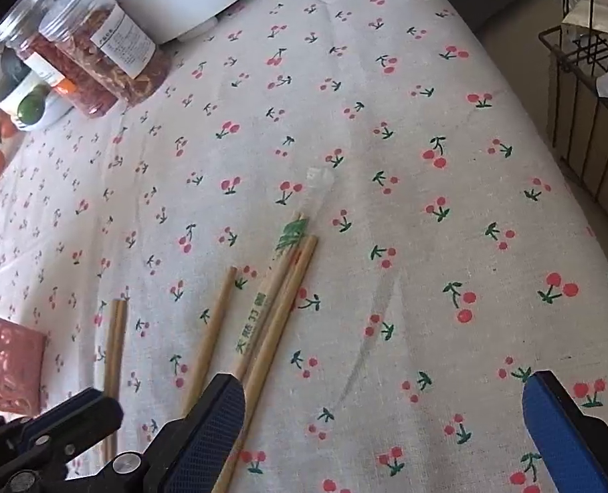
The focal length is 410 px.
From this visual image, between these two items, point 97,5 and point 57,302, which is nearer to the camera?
point 97,5

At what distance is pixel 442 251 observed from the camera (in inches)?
6.78

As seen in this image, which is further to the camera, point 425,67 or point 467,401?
point 425,67

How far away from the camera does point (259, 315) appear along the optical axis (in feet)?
0.64

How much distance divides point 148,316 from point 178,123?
14.4cm

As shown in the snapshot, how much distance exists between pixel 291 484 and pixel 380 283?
100 millimetres

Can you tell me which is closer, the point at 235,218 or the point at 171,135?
the point at 235,218

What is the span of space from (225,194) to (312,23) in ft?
0.48

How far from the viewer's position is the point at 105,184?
30.5cm

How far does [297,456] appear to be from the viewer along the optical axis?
16.6 cm

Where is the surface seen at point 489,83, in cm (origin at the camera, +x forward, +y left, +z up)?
(19.8, -9.8, 9.2)

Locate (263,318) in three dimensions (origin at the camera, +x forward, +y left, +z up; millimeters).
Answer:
(196, 20, -34)

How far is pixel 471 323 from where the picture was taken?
154mm

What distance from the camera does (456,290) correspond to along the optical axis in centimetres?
16.3

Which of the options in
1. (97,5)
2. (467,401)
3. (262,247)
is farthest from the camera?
(97,5)

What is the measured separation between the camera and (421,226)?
182mm

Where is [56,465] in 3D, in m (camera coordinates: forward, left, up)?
(0.132, 0.109, -0.086)

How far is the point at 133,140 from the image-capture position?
1.018 ft

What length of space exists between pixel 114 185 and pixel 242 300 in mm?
167

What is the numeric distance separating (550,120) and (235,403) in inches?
18.29

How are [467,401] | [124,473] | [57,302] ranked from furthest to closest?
[57,302] > [467,401] > [124,473]

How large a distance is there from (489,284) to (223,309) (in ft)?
0.43

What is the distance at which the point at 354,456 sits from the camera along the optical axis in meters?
0.15
